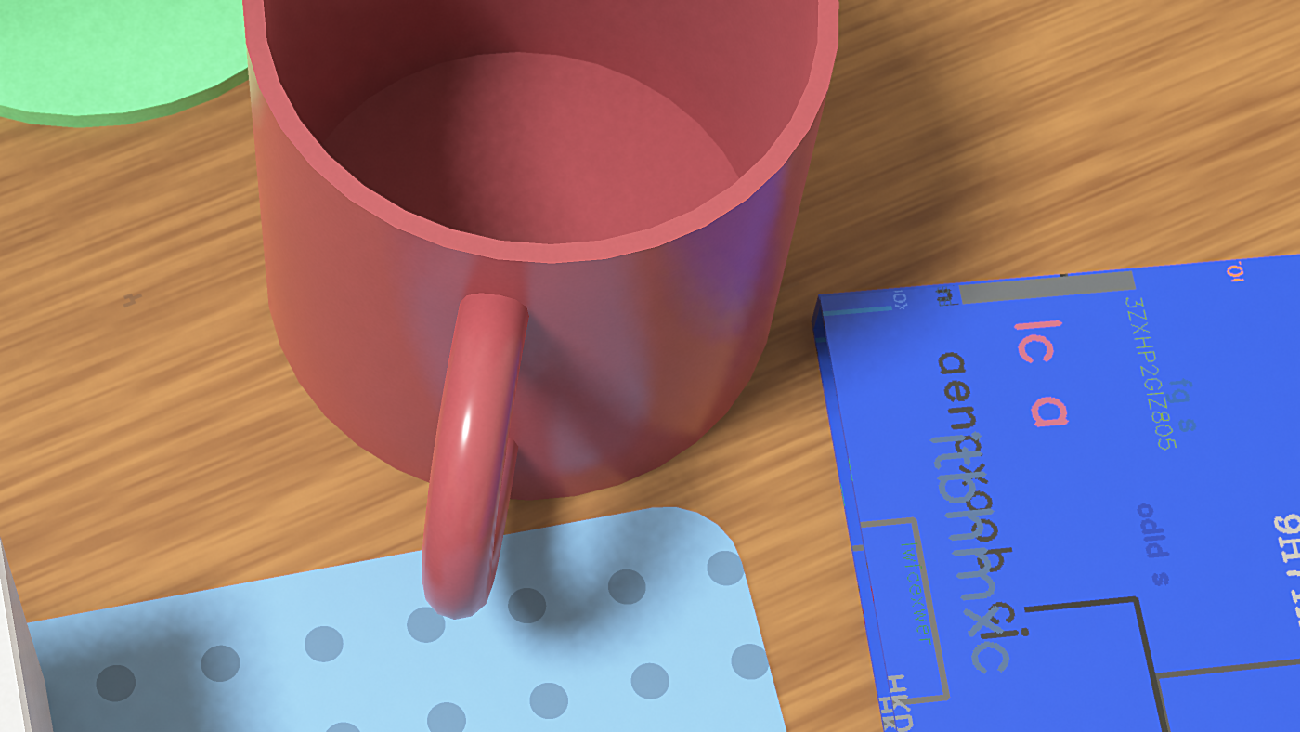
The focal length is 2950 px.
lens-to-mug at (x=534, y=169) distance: 500 millimetres
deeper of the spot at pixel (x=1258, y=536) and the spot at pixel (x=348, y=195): The spot at pixel (x=1258, y=536)
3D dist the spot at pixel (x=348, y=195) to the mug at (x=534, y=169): 95 millimetres
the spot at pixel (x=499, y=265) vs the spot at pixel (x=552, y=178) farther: The spot at pixel (x=552, y=178)
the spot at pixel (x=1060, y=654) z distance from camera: 461 millimetres
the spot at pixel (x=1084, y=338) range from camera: 487 millimetres
